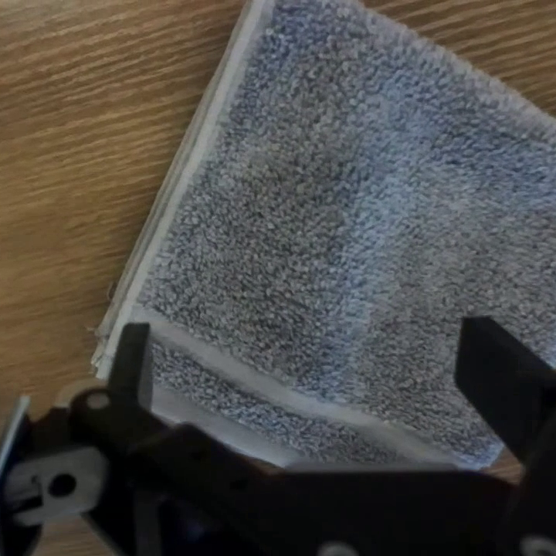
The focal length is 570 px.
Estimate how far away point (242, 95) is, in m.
0.183
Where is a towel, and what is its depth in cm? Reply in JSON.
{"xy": [387, 205], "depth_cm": 18.7}
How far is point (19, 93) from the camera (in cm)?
20.6
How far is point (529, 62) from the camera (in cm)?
19.8
